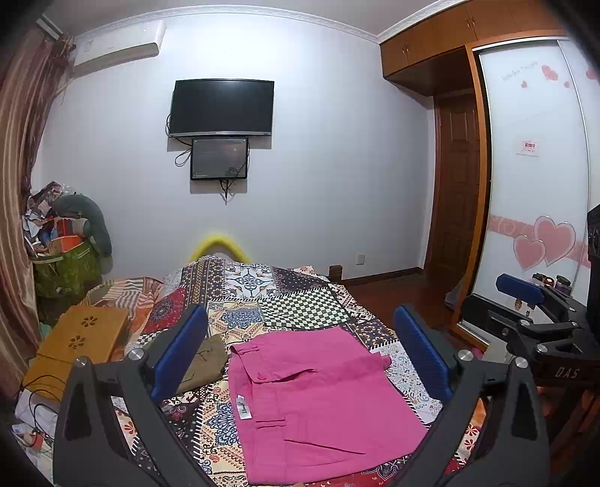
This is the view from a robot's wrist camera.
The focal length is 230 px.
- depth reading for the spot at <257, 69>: 1.38 meters.
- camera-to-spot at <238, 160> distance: 1.47 meters.
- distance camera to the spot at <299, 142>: 1.65 meters.
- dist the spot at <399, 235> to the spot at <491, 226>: 1.18 meters.
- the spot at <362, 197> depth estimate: 1.95 meters.
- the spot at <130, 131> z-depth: 1.19 meters.
